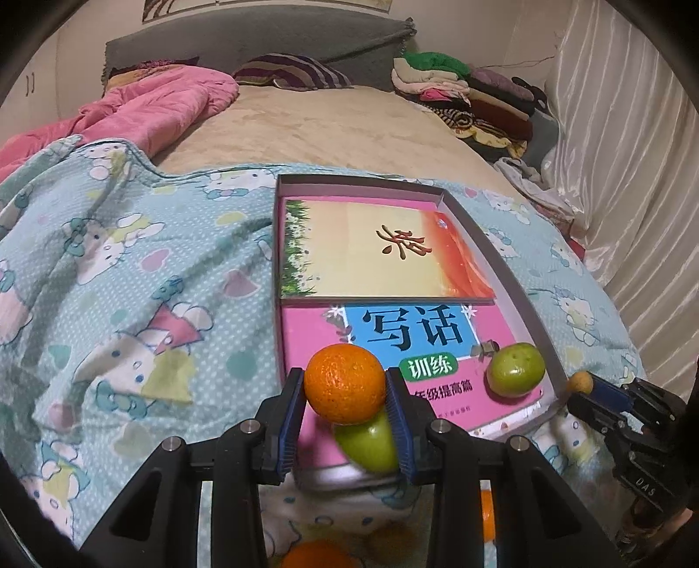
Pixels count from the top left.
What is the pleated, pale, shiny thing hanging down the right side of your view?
A curtain
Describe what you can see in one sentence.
My gripper is at an orange above a tray with green fruit and Chinese-printed covers, set on a bed with a light blue cartoon-patterned cover, with a pile of folded clothes further back.
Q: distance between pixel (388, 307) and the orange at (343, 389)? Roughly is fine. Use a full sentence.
Measured point to point, pixel (388, 307) and the orange at (343, 389) are 13 cm apart.
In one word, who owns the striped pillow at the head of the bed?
Unknown
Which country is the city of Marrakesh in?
Marrakesh is in Morocco.
